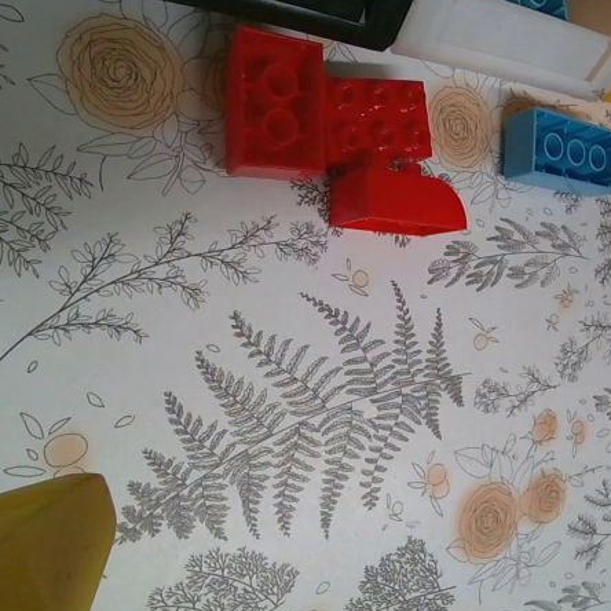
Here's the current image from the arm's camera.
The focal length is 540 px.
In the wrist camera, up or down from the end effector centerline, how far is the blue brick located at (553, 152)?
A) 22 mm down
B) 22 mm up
B

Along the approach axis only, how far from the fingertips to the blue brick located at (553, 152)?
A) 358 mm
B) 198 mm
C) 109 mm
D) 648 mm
B

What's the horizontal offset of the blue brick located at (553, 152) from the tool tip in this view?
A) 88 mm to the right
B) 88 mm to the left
A

